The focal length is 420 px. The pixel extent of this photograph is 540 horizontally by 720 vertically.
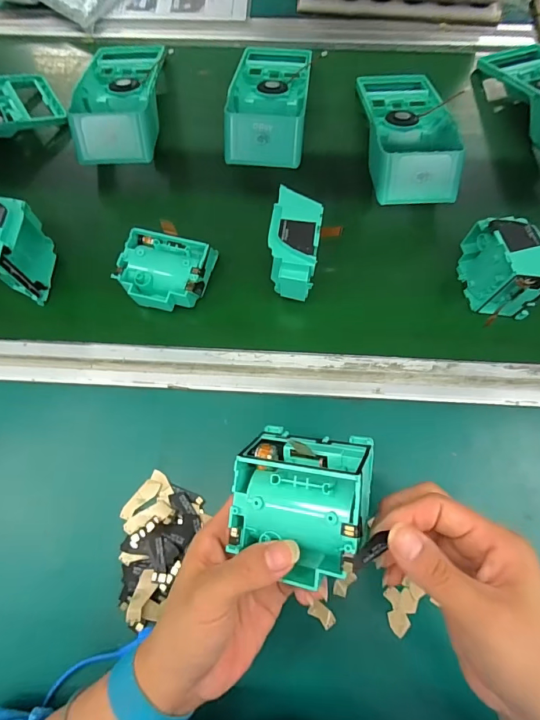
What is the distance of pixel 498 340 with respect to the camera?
1.338ft

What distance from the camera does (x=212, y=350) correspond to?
0.381m

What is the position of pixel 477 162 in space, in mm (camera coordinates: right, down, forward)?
(227, -216, 459)

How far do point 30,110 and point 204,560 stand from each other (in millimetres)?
515

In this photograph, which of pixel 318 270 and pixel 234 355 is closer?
pixel 234 355

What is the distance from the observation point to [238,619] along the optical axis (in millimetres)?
256

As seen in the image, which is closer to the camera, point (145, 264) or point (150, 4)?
point (145, 264)

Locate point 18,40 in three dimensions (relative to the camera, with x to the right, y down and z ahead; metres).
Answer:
(-0.334, -0.423, 0.554)

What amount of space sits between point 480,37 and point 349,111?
209mm

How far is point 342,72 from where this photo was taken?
0.488m

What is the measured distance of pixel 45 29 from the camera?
0.535 meters

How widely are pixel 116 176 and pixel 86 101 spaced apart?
0.269ft

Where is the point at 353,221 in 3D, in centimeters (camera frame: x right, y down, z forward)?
(8.8, -14.6, 44.1)

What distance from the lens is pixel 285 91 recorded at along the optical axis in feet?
1.520

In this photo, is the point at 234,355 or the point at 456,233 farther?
the point at 456,233

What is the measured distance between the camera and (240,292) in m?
0.406

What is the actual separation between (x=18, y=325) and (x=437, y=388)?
0.412 m

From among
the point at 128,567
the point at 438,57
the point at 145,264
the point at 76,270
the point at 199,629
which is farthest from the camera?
the point at 438,57

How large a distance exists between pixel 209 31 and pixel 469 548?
0.624m

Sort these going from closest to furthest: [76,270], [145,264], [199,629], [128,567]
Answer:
[199,629], [128,567], [145,264], [76,270]

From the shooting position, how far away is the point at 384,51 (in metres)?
0.511

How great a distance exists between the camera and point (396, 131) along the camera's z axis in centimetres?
44.4

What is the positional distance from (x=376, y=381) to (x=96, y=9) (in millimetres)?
569
